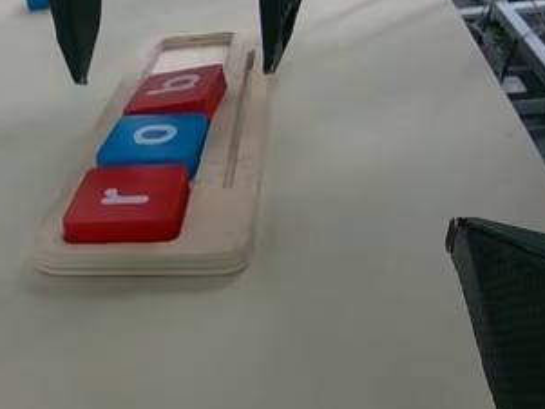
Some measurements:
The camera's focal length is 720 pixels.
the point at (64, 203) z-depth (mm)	207
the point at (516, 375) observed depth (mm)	90
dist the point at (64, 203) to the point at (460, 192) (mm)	114
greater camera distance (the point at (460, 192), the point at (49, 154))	point at (49, 154)
